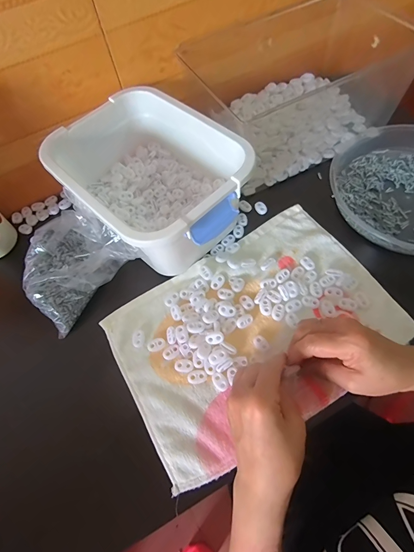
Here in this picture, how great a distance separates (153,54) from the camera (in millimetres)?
452

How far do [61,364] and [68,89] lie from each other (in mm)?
408

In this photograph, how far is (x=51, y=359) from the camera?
1.631 ft

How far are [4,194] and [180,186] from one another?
0.306m

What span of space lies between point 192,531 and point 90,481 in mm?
738

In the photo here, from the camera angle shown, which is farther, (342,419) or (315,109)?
(315,109)

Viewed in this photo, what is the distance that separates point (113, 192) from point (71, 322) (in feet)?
0.670

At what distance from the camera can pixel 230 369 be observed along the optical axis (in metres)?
0.360

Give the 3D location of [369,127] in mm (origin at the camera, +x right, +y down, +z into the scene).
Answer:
(279, -255, 537)

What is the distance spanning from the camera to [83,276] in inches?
16.09

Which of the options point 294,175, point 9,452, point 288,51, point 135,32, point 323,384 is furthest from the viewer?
point 288,51

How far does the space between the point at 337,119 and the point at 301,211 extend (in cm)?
21.0

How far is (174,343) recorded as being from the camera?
14.91 inches

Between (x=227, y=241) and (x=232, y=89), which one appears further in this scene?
(x=232, y=89)

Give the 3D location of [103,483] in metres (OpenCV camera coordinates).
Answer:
(-0.147, 0.297, 0.436)

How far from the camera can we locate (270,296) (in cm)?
39.8

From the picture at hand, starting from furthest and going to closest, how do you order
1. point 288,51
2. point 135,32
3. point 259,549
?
point 288,51, point 135,32, point 259,549

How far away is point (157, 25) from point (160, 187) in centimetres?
21.0

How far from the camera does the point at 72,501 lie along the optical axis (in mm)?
395

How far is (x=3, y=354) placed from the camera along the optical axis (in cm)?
45.4

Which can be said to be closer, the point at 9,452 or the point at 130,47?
the point at 9,452

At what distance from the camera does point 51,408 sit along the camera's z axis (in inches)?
17.92

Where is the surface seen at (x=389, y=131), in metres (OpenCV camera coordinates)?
(0.300, -0.238, 0.514)
